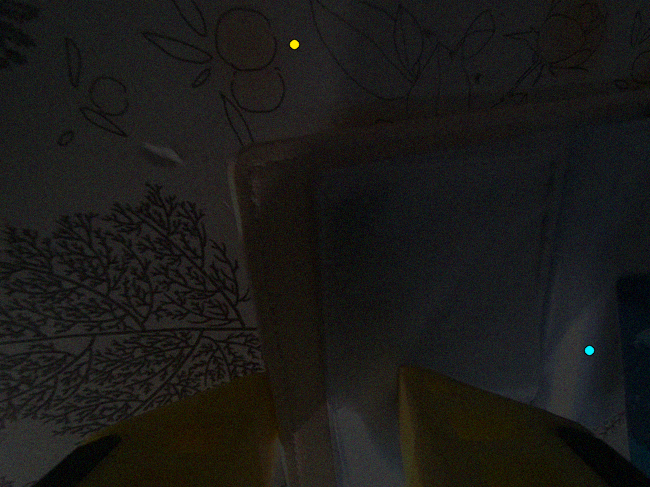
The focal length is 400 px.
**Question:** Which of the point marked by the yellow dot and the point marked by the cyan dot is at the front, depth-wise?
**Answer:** The point marked by the yellow dot

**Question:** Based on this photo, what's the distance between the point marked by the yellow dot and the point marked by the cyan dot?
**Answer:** 11.1 cm

